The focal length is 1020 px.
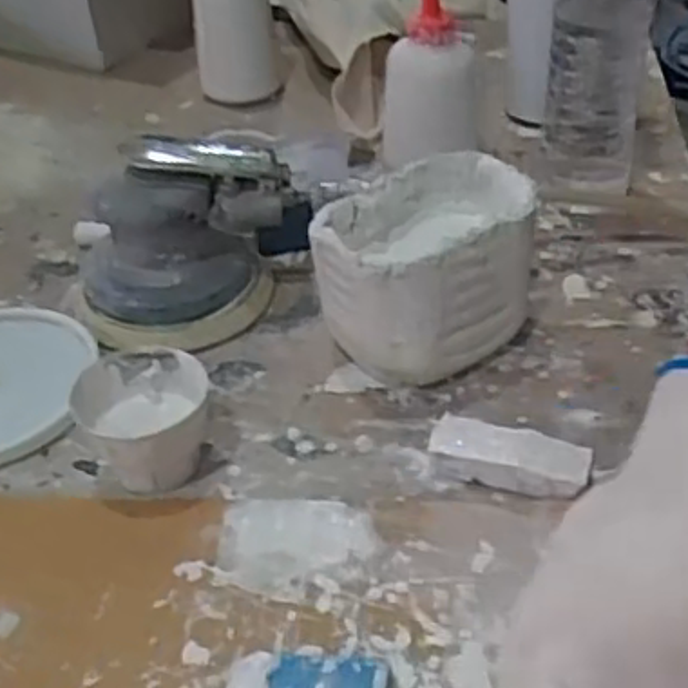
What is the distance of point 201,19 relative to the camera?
78.2 cm

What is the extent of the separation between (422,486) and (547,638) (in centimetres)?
19.7

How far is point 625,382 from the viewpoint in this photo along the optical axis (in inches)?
20.96

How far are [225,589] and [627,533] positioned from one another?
0.671 ft

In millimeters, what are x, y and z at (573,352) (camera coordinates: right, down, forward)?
(126, 5, 556)

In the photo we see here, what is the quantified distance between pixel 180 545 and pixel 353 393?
0.439ft

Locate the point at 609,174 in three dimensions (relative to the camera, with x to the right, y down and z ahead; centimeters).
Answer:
(17.0, -10.8, 65.3)

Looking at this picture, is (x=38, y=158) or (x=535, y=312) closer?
(x=535, y=312)

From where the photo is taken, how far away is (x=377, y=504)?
1.546 ft

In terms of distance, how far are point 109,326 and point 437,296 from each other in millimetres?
193

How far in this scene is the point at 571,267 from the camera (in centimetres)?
62.2

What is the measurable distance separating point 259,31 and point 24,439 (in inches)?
16.18

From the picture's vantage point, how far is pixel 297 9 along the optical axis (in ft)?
2.740

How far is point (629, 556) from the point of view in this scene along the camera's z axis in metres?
0.281

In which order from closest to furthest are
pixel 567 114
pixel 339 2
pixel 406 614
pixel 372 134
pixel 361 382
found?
pixel 406 614 < pixel 361 382 < pixel 567 114 < pixel 372 134 < pixel 339 2

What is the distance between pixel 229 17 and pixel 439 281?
14.90 inches

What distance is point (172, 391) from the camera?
0.507 metres

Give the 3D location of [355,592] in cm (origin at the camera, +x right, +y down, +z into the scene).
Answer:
(0.5, 10.7, 43.0)

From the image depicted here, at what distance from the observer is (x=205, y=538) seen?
45.6cm

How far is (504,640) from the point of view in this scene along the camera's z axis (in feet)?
1.325

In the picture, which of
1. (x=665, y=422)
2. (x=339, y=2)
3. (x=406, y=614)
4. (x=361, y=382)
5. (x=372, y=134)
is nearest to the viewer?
(x=665, y=422)

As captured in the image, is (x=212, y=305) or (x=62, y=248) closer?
(x=212, y=305)

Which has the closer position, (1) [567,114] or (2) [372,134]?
(1) [567,114]
